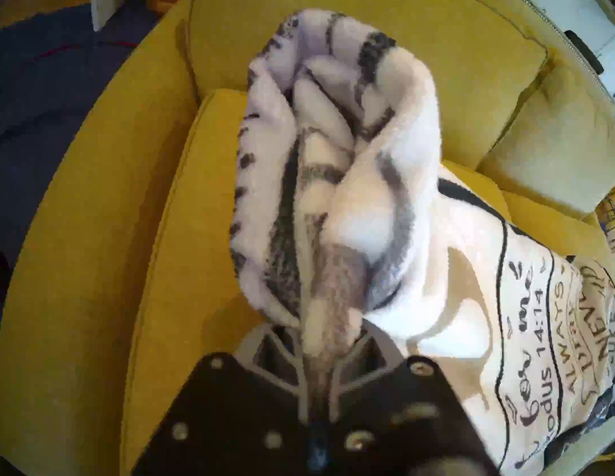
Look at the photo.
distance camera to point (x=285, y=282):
9.8 centimeters
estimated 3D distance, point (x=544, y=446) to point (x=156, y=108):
66.6 centimeters
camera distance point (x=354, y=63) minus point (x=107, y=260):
-18.9 centimeters
